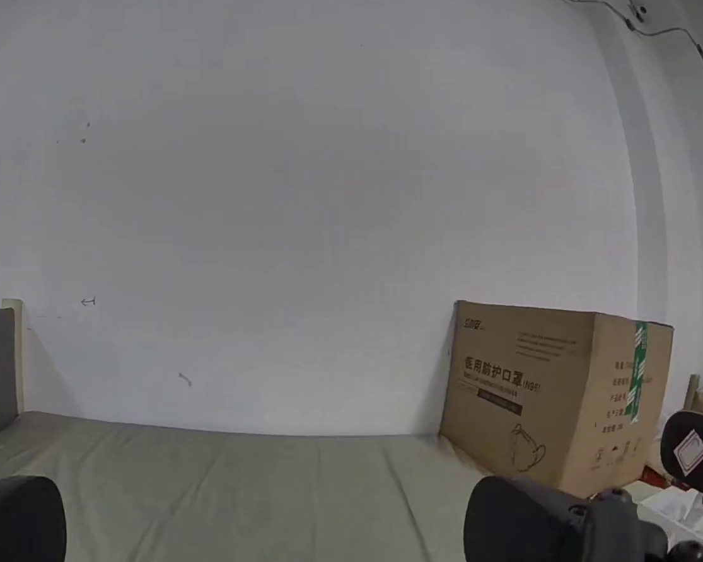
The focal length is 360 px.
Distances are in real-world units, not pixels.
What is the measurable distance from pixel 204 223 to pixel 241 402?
1.908 ft

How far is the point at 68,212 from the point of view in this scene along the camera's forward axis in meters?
0.879

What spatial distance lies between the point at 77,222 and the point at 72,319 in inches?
12.48

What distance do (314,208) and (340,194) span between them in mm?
104

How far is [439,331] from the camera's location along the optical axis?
128.9 centimetres

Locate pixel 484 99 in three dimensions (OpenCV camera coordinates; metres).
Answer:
(0.602, -0.768, 1.386)

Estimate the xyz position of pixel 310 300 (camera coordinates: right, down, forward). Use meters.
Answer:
(-0.129, 0.061, 1.135)

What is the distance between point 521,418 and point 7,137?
1896mm

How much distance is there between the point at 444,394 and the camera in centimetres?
129.7

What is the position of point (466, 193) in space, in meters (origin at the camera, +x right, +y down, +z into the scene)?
(0.447, -0.332, 1.331)

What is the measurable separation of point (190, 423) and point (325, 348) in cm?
50.2

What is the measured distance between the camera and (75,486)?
51.3cm

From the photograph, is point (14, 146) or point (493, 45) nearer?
point (14, 146)

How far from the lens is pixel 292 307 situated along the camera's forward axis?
1116mm

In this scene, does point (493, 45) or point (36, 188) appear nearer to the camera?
point (36, 188)

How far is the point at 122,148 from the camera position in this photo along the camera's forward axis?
0.944 m

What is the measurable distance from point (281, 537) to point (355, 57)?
148.7 cm

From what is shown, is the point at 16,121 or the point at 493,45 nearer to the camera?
the point at 16,121

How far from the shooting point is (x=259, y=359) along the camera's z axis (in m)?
1.076

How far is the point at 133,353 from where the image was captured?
37.17 inches

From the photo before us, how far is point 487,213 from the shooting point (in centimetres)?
136.1
